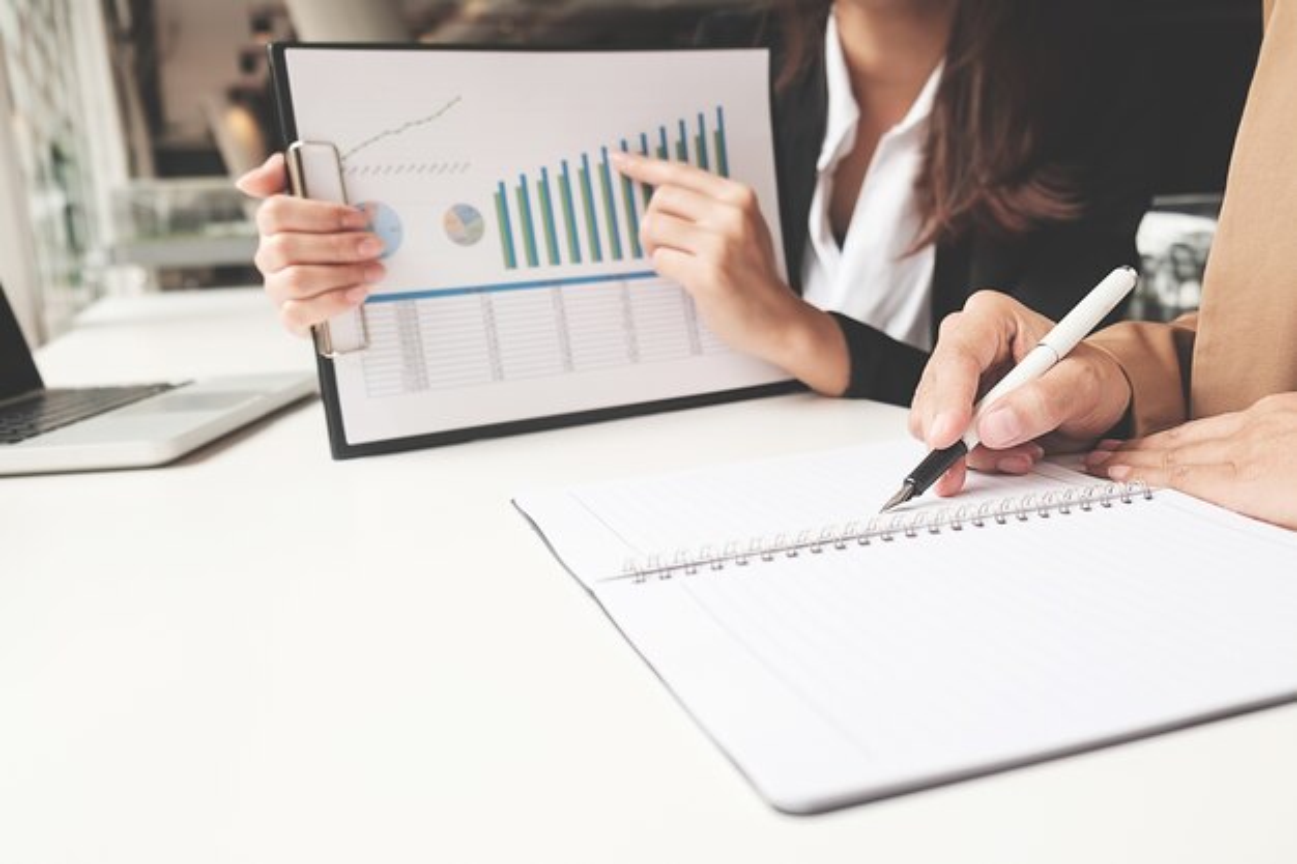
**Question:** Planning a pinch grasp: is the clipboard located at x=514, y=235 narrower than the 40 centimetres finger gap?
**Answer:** Yes.

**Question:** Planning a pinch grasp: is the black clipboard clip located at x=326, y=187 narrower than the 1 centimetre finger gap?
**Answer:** No.

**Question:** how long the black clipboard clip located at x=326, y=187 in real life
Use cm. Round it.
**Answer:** Approx. 11 centimetres.

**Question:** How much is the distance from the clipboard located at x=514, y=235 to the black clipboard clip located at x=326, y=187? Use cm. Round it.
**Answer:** Approx. 10 centimetres.

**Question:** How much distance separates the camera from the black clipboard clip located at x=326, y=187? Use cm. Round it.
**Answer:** Approx. 72 centimetres.

